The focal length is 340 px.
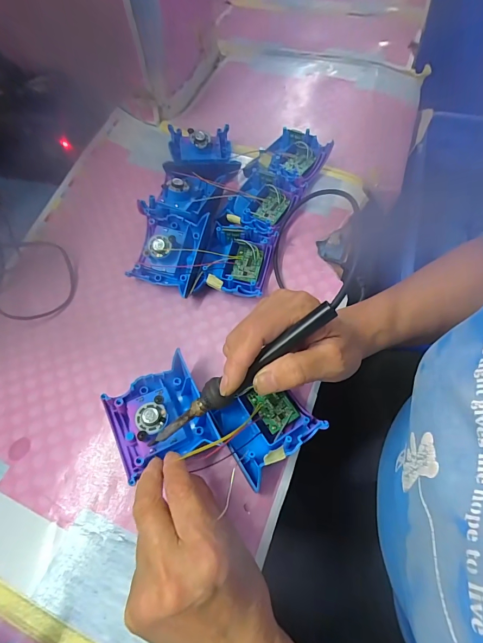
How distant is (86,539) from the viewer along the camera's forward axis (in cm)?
27.8

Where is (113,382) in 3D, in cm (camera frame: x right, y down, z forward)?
(-13.1, 6.2, 34.7)

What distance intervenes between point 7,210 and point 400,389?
1.920ft

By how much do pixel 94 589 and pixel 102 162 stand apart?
1.582ft

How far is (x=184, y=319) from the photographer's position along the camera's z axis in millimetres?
373

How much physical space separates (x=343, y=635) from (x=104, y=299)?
0.418 m

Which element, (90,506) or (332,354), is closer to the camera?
(332,354)

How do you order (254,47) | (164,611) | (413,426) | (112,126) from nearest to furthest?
(164,611) → (413,426) → (112,126) → (254,47)

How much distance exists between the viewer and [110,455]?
0.311 meters

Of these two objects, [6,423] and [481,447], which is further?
[6,423]

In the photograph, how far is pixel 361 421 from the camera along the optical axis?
41.5cm

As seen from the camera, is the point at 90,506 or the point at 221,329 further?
the point at 221,329

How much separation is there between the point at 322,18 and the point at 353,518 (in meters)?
0.896

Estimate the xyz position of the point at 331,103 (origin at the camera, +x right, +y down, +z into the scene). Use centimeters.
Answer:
(14.1, -34.3, 53.2)

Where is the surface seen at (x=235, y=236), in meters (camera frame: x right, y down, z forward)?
(-0.006, -0.097, 0.385)

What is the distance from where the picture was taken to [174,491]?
8.76 inches

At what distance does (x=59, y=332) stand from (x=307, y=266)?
29.1 centimetres

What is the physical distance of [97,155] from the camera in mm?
472

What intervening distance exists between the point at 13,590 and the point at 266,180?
17.97 inches

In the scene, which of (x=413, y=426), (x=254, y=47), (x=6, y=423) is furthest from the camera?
(x=254, y=47)

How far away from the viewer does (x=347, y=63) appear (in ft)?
1.908

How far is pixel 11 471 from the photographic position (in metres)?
0.307

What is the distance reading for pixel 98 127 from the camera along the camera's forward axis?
46.8 cm
